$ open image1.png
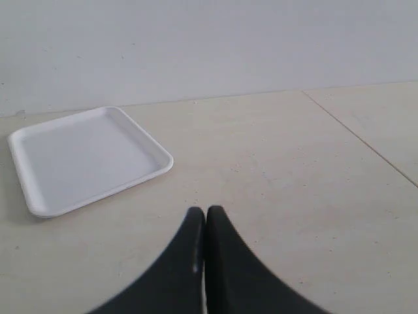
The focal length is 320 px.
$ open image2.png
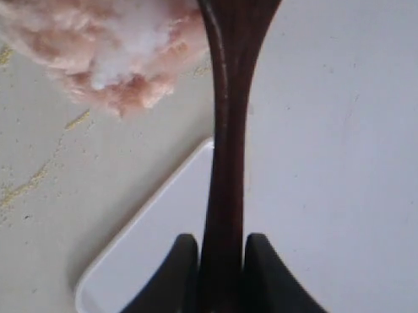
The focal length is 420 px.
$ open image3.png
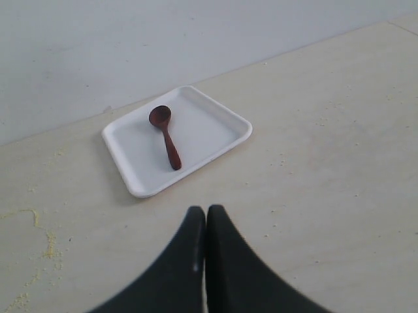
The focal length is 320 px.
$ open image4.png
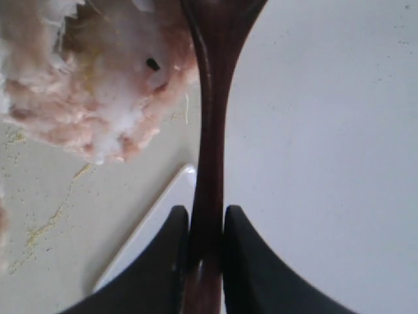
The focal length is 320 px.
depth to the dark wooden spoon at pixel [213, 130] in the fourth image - 10.8 cm
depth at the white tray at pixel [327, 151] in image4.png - 50.8 cm
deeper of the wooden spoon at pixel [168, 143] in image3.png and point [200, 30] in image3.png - Point [200, 30] in image3.png
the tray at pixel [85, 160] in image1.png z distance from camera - 49.9 cm
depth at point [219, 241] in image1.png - 9.0 cm
